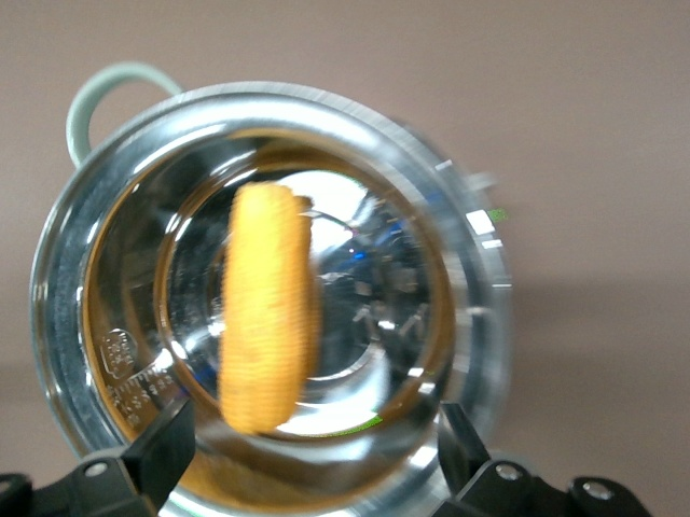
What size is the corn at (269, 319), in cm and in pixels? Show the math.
Real size ~ 13.4 cm
Edges: (264, 433), (277, 184)
Size in the image = sqrt((277 - 264)**2 + (433 - 184)**2) = 249 px
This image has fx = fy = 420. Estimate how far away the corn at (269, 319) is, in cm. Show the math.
Distance from the camera = focal length * real size / size in the image = 420 * 13.4 / 249 = 22.6 cm
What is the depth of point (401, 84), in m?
0.312
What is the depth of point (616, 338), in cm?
30.5
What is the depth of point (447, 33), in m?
0.305
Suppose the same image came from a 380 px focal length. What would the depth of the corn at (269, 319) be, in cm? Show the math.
Distance from the camera = focal length * real size / size in the image = 380 * 13.4 / 249 = 20.4 cm
